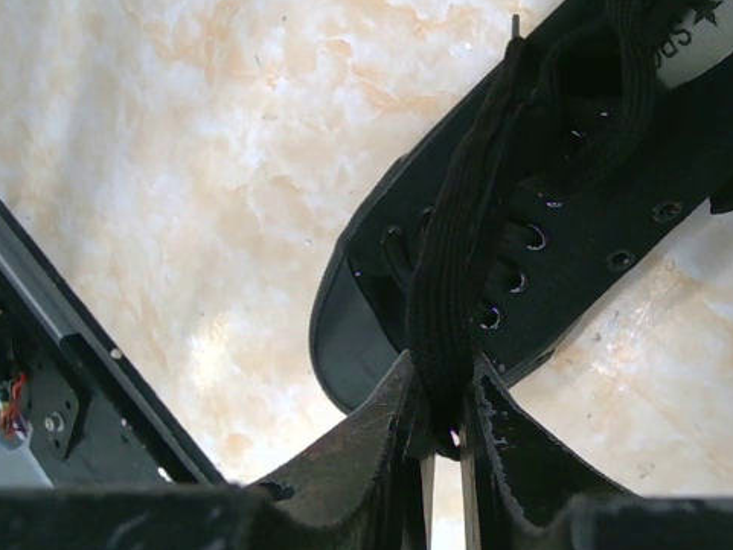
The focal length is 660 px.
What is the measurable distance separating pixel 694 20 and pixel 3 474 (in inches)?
24.30

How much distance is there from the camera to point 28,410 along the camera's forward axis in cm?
52.7

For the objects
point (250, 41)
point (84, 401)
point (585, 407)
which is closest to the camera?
point (585, 407)

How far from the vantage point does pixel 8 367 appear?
51.6 cm

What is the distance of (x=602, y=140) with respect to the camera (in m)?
0.160

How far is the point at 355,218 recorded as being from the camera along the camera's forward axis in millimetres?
227

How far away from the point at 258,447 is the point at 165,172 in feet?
0.522

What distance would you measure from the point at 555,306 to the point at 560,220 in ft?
0.088

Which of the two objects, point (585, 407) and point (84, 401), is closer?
point (585, 407)

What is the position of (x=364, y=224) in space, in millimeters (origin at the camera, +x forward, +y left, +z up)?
(218, 0, 16)

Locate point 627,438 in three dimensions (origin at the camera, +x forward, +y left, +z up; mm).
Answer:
(230, -95, -60)

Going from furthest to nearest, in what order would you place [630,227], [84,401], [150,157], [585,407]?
[84,401], [150,157], [585,407], [630,227]

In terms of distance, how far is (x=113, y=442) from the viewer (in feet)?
1.531

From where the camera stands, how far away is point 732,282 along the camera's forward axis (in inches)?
7.73

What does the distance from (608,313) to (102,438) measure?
0.375 meters

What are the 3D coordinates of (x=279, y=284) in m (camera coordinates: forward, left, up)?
(0.337, 0.042, -0.004)

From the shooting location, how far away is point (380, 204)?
0.214 metres

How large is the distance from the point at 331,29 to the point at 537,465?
24.5cm

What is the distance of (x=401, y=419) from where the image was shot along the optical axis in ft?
0.330

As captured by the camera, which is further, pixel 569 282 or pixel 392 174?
pixel 392 174

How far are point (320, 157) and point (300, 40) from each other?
5.2 cm

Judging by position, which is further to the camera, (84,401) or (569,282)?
(84,401)

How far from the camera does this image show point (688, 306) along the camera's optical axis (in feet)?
0.680
